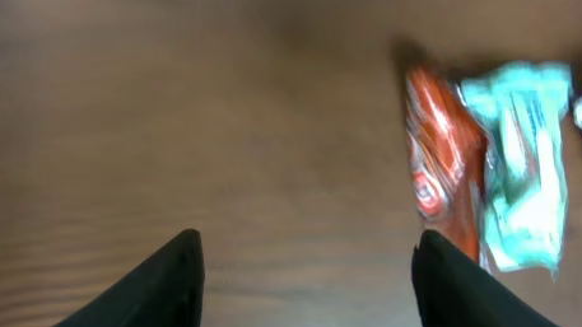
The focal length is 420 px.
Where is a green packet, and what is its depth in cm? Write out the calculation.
Location: (515, 99)
Opposite edges: (516, 64), (516, 269)
Apparent size = 269 - 64 = 205 px
Actual size ~ 12.0 cm
Distance = focal length * actual size / apparent size = 420 * 12.0 / 205 = 24.6 cm
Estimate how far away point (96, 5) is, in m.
0.322
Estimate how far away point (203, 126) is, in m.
0.297
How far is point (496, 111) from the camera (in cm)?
23.9
